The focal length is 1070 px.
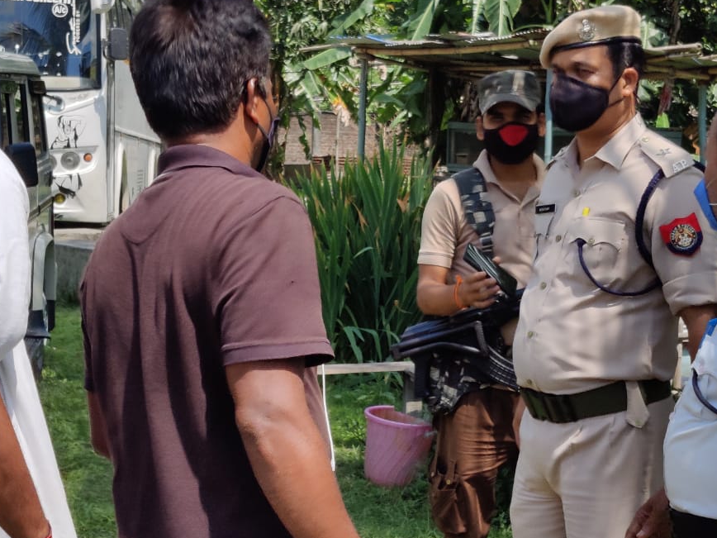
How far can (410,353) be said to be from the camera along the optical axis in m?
3.75

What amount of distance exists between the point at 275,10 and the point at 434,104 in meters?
5.57

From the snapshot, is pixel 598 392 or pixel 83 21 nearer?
pixel 598 392

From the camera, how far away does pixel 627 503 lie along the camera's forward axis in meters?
2.77

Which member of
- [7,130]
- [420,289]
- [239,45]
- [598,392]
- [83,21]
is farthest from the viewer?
[83,21]

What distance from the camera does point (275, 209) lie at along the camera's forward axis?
1733 mm

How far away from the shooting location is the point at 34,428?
2.89 metres

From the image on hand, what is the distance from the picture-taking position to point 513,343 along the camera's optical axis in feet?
10.4

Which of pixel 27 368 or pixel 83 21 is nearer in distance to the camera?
pixel 27 368

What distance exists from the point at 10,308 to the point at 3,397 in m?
0.30

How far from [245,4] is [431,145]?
921 cm

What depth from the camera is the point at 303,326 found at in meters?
1.69

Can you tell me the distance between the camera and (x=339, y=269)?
705 cm

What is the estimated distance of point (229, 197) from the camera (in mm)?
1742

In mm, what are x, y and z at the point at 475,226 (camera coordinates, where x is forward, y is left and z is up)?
(3605, -392, 144)

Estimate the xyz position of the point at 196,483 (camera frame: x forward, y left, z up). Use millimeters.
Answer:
(1763, 268, -354)

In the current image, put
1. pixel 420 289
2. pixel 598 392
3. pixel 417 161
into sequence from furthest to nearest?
pixel 417 161 → pixel 420 289 → pixel 598 392

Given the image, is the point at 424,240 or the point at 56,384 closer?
the point at 424,240

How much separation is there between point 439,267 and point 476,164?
1.34ft

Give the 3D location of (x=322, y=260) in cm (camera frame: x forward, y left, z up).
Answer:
(708, 24, 5)

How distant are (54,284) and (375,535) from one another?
353 cm

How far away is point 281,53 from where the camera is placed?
15048 millimetres

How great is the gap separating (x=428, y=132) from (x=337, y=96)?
19.3 feet
